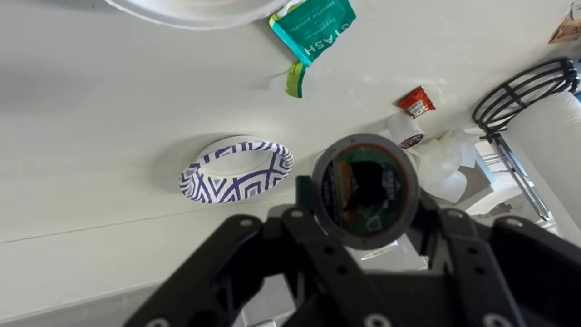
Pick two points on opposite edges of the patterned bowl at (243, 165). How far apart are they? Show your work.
Real span ~ 14.0 cm
Opposite edges: (179, 187), (289, 150)
Span in pixels = sqrt((289 - 179)**2 + (187 - 150)**2) = 116 px
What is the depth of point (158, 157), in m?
0.40
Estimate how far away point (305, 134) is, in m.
0.46
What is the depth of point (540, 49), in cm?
45.3
